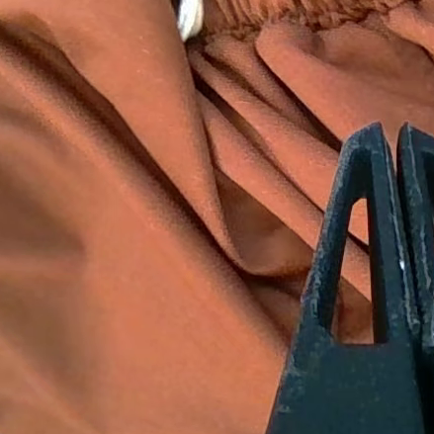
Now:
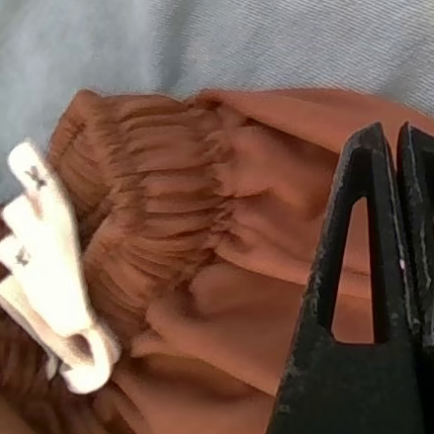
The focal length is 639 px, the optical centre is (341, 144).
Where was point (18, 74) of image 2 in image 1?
hidden
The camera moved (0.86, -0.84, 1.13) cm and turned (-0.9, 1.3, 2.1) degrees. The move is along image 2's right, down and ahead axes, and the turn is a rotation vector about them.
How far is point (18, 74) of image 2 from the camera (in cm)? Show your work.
Match in image 1: hidden, so can't triangulate
Depth by eye ≈ 29.7 cm
